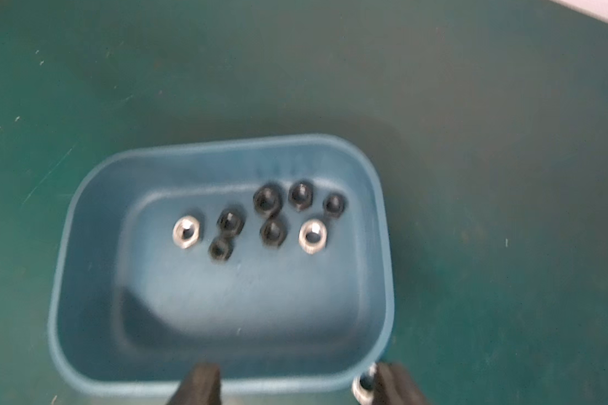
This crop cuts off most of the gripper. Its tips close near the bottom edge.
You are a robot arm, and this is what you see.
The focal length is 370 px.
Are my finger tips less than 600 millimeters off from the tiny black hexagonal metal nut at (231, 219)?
yes

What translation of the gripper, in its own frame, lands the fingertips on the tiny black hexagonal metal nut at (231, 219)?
left 53 millimeters; down 102 millimeters; forward 230 millimeters

